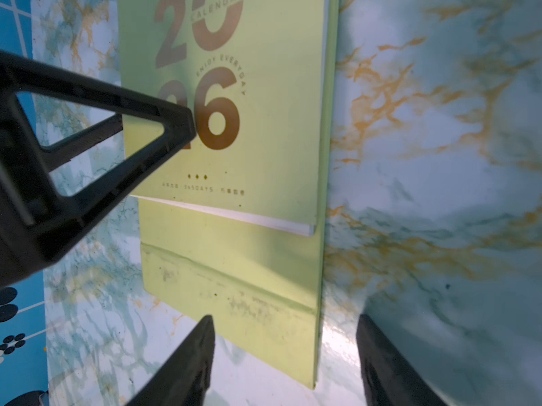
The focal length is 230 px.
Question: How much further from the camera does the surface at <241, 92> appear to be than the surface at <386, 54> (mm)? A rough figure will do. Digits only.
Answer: 26

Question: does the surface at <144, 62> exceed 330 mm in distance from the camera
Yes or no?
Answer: no

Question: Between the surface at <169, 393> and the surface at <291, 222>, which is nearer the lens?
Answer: surface at <169, 393>

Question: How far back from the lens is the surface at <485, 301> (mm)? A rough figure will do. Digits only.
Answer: 75

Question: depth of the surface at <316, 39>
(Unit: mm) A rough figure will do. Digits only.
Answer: 92

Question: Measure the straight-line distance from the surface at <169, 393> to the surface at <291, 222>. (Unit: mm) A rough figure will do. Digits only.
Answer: 67

